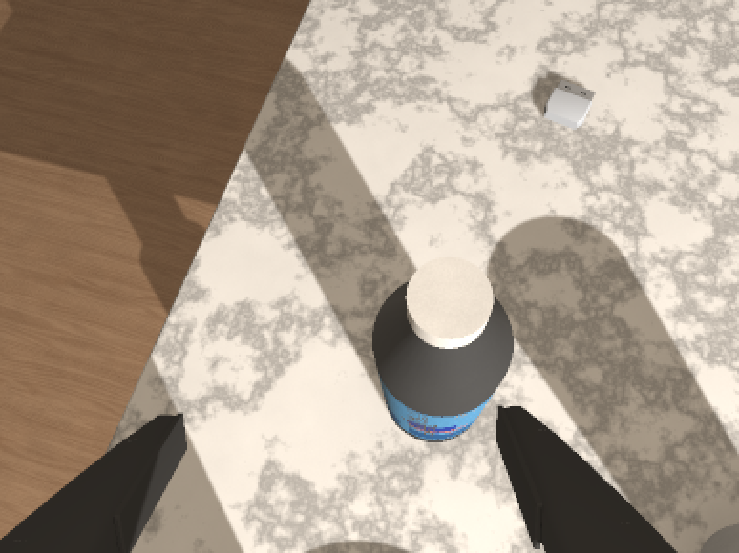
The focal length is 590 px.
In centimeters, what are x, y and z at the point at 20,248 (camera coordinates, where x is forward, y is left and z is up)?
(124.5, 71.8, 5.8)

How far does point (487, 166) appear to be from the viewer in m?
0.43

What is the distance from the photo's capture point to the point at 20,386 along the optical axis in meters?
1.14

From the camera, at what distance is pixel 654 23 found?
463 millimetres

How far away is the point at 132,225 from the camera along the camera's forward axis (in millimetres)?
1247

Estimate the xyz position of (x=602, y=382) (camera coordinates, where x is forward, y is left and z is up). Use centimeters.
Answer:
(36.4, -14.5, -6.5)

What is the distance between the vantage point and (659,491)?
1.114ft

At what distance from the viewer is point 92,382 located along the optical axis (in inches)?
44.47

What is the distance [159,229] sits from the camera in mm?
1239

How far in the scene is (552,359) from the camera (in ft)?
1.22
